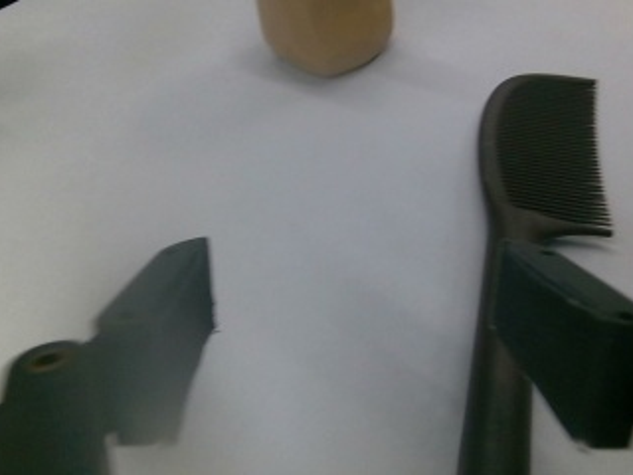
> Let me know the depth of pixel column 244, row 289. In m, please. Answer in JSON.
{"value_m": 0.186}
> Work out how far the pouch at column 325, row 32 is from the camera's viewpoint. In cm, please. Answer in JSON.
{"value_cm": 23.9}
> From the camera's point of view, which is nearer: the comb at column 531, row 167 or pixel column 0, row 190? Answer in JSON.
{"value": "comb at column 531, row 167"}
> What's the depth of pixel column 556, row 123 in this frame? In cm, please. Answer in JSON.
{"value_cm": 20.6}
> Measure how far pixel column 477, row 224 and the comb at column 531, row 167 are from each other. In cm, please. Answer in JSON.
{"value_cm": 3.7}
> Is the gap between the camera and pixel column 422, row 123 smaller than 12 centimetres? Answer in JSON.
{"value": false}
